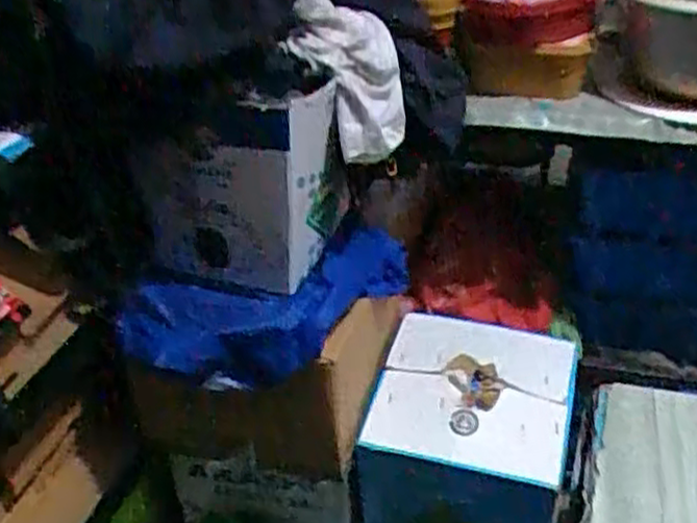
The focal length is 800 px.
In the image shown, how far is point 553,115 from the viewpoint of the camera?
0.921 meters

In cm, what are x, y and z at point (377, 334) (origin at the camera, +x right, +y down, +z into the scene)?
(3.8, 9.7, 104.5)

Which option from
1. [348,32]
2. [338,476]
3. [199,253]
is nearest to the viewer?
[348,32]

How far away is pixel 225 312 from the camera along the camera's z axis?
887 millimetres

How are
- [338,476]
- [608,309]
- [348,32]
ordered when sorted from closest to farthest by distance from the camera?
[348,32] → [338,476] → [608,309]

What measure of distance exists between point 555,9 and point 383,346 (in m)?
0.482

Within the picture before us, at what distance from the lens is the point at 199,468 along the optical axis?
40.89 inches

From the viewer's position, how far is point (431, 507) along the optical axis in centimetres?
102.5

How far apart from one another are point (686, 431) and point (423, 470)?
521 mm

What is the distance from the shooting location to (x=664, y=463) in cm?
48.0

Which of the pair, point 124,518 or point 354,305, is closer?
point 354,305

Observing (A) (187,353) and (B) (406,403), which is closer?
(A) (187,353)

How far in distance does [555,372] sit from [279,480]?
383 mm

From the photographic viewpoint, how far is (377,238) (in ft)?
3.204

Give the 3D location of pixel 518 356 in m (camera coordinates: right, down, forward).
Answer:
(0.224, 0.126, 1.043)

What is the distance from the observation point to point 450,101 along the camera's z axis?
0.944 m

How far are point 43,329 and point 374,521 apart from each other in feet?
1.671

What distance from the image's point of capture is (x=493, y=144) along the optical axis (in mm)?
1000

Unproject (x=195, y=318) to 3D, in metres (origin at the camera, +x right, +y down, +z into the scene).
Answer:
(-0.168, 0.062, 0.882)

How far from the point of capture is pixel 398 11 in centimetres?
94.9

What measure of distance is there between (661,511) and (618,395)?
98mm

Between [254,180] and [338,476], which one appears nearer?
[254,180]

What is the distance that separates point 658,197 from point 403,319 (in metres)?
0.393
